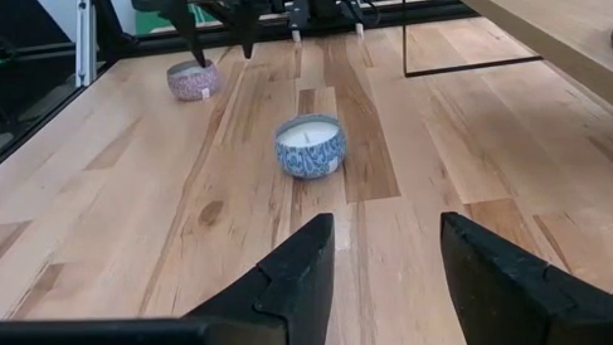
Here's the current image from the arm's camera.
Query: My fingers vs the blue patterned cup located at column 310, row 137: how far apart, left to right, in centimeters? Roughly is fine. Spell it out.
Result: Five centimetres to the left.
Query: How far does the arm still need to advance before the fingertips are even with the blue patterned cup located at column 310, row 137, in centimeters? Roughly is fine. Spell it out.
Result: Twenty-four centimetres.
